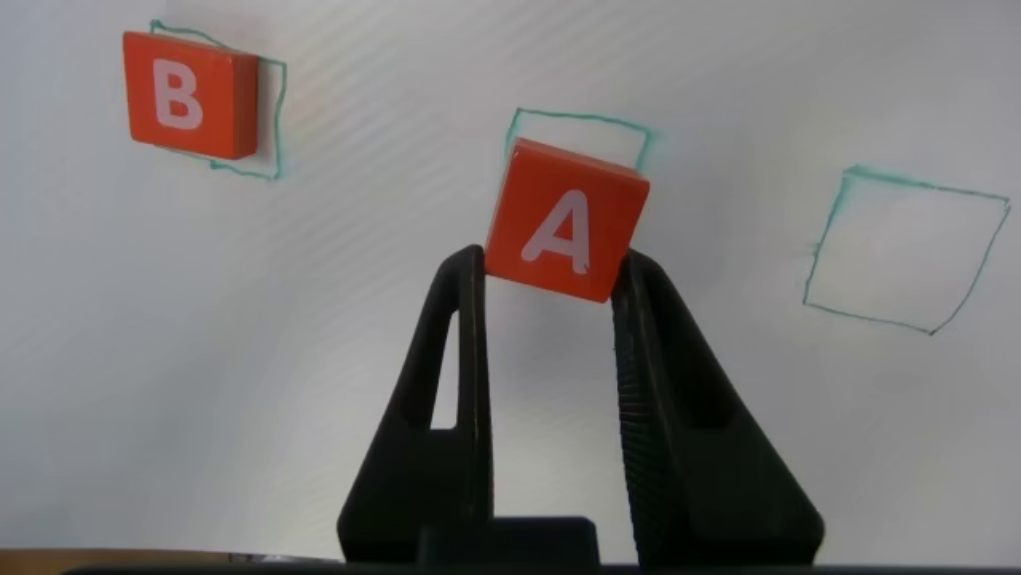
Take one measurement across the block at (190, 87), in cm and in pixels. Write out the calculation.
Real span: about 3.0 cm
Edge pixels: (179, 148), (199, 43)
Apparent span = sqrt((199 - 179)^2 + (148 - 43)^2) = 107 px
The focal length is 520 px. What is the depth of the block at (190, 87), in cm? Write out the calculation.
Depth = focal length * real span / apparent span = 520 * 3.0 / 107 = 14.6 cm
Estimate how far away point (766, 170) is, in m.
0.163
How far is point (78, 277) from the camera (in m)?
0.182
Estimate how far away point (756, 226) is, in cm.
17.1
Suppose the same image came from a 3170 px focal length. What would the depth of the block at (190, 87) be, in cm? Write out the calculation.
Depth = focal length * real span / apparent span = 3170 * 3.0 / 107 = 88.9 cm
